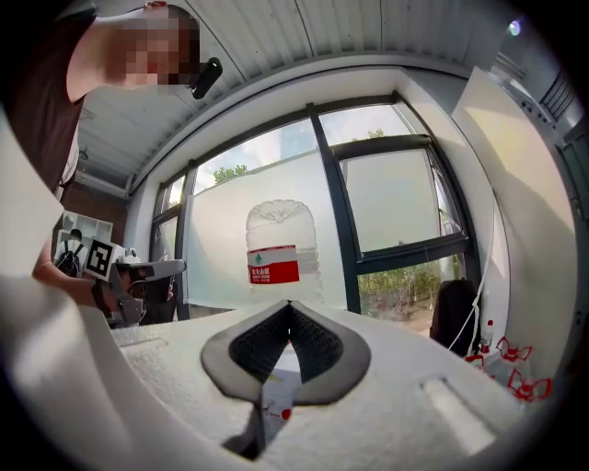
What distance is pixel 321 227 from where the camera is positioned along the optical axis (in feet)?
3.07

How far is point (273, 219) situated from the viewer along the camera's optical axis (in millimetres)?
382

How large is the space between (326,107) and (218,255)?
5.805 feet

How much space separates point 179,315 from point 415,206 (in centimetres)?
237.7

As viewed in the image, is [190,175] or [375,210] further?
[190,175]

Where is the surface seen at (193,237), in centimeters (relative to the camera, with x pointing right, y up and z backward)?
(-109.2, -5.5, -134.6)

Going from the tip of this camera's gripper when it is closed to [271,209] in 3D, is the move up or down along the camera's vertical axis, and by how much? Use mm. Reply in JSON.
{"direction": "up", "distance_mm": 121}

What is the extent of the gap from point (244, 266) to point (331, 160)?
104.2 centimetres

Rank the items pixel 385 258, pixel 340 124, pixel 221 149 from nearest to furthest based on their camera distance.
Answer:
pixel 385 258 < pixel 340 124 < pixel 221 149

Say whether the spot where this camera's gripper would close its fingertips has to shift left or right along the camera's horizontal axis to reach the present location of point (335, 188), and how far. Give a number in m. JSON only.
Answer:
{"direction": "right", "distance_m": 0.282}

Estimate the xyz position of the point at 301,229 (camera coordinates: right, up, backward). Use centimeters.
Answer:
(2.4, 1.0, -39.9)

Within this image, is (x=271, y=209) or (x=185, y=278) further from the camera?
(x=185, y=278)

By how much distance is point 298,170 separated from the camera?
107.2cm

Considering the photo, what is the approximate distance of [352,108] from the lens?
1050 millimetres

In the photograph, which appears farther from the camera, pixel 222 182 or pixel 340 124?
pixel 222 182

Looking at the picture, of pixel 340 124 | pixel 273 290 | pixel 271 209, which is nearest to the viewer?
pixel 273 290

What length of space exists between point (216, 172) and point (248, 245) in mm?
1445

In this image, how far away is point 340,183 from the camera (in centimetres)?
86.1

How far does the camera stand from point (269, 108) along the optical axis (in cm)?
108.7

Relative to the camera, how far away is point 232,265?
1.12 metres

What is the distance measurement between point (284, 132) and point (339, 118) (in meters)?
0.55

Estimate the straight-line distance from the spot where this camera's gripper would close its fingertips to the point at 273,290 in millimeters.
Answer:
262

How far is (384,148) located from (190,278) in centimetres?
217.2

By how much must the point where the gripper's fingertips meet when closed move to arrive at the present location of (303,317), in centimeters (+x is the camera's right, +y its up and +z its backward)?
(1.4, -0.5, 2.1)

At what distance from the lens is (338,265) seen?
2.797 ft

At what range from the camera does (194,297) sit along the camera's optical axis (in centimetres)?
121.4

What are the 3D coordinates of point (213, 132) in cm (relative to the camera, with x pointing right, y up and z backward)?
(-89.4, 111.9, -123.4)
